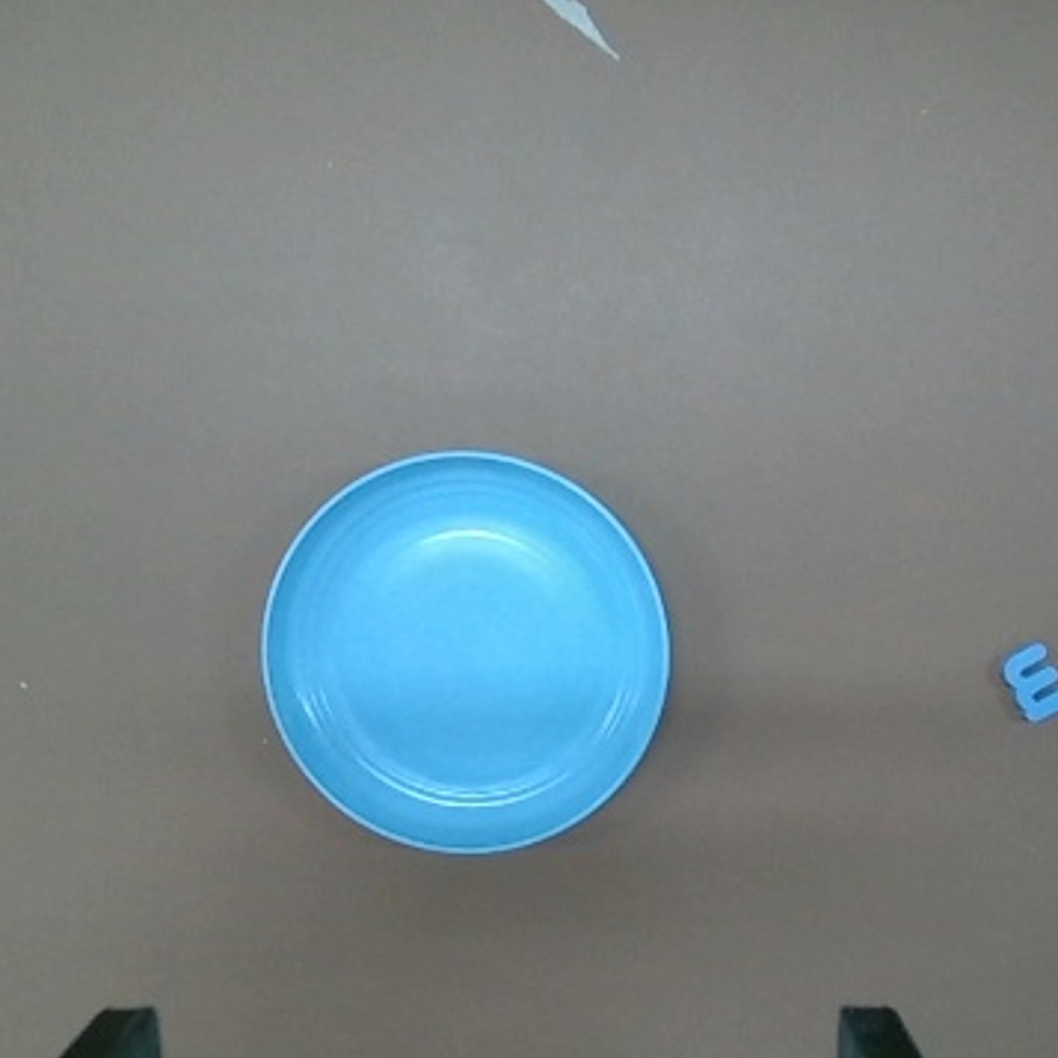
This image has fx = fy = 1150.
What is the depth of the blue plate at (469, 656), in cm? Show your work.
Real span: about 19.8 cm
Edges: (321, 508), (608, 795)
Span in the image = sqrt((608 - 321)^2 + (795 - 508)^2) = 406 px
Distance = focal length * real span / span in the image = 1150 * 19.8 / 406 = 56.1 cm
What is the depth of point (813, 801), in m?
0.59
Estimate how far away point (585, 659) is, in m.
0.58
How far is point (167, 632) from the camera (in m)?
0.58
